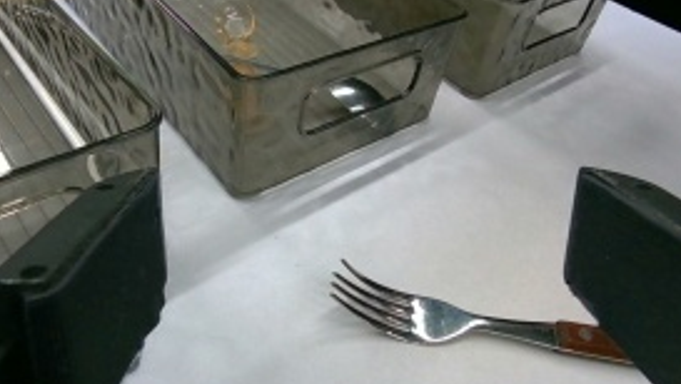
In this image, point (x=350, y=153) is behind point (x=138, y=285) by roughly 23.4 cm.
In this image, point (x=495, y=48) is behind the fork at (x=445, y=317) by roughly 10.7 cm.
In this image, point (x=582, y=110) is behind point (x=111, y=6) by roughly 7.9 cm.
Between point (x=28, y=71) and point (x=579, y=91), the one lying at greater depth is point (x=579, y=91).
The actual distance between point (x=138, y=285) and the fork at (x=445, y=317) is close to 18.5 cm.
